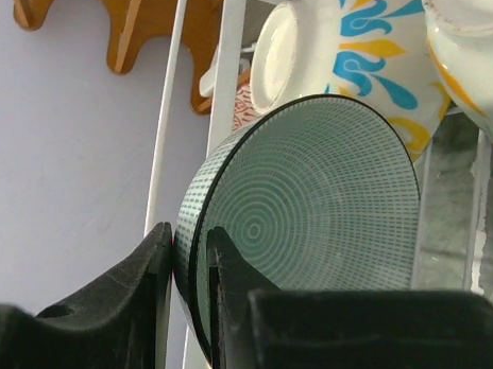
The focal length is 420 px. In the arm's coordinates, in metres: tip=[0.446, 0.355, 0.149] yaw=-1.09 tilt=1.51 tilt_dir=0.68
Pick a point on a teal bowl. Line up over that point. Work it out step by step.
Teal bowl: pixel (318, 209)
Spot straight below the gripper: (422, 255)
Gap right in the picture ≈ -0.011 m
Gap up in the picture ≈ 0.020 m
Picture right, in the arm's axes = (cos(yaw), sin(yaw)) = (cos(-1.09), sin(-1.09)) = (0.462, -0.887)
Picture up, in the arm's axes = (-sin(yaw), cos(yaw)) = (0.887, 0.462)
Move = gap right × picture right + gap up × picture up = -0.011 × (0.462, -0.887) + 0.020 × (0.887, 0.462) = (0.013, 0.019) m
Goal = tip + move = (0.446, 0.355) + (0.013, 0.019) = (0.459, 0.374) m
Distance to move = √(0.013² + 0.019²) = 0.023 m
Lined up already (within 0.02 m)? 0.023 ≥ 0.02, so no
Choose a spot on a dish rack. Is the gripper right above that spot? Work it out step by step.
Dish rack: pixel (167, 92)
Spot straight below the gripper: (422, 255)
Gap right in the picture ≈ -0.056 m
Gap up in the picture ≈ 0.106 m
Picture right, in the arm's axes = (cos(yaw), sin(yaw)) = (cos(-1.09), sin(-1.09)) = (0.462, -0.887)
Picture up, in the arm's axes = (-sin(yaw), cos(yaw)) = (0.887, 0.462)
Move = gap right × picture right + gap up × picture up = -0.056 × (0.462, -0.887) + 0.106 × (0.887, 0.462) = (0.068, 0.099) m
Goal = tip + move = (0.446, 0.355) + (0.068, 0.099) = (0.514, 0.454) m
Distance to move = √(0.068² + 0.099²) = 0.120 m
Lined up (within 0.02 m)? 0.120 ≥ 0.02, so no
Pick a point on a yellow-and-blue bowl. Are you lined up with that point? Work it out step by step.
Yellow-and-blue bowl: pixel (355, 39)
Spot straight below the gripper: (422, 255)
Gap right in the picture ≈ 0.036 m (measured in the arm's xy plane; from this camera angle, the point appears left of the landing spot)
Gap up in the picture ≈ 0.075 m
Picture right, in the arm's axes = (cos(yaw), sin(yaw)) = (cos(-1.09), sin(-1.09)) = (0.462, -0.887)
Picture up, in the arm's axes = (-sin(yaw), cos(yaw)) = (0.887, 0.462)
Move = gap right × picture right + gap up × picture up = 0.036 × (0.462, -0.887) + 0.075 × (0.887, 0.462) = (0.083, 0.003) m
Goal = tip + move = (0.446, 0.355) + (0.083, 0.003) = (0.529, 0.358) m
Distance to move = √(0.083² + 0.003²) = 0.083 m
Lined up (within 0.02 m)? 0.083 ≥ 0.02, so no
